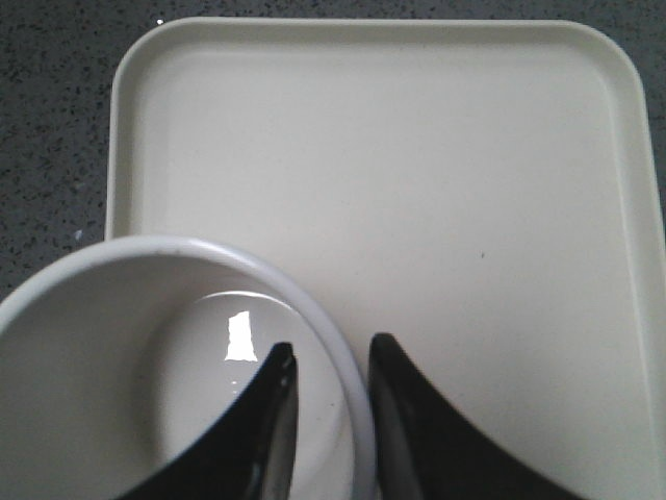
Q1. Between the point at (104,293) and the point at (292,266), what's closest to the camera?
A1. point at (104,293)

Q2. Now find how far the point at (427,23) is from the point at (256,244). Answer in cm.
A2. 12.2

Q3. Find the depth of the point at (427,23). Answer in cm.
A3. 22.5

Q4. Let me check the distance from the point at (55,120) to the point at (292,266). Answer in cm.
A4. 11.7

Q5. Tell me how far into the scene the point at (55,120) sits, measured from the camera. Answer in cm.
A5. 21.6

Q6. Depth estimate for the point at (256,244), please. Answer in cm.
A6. 21.0

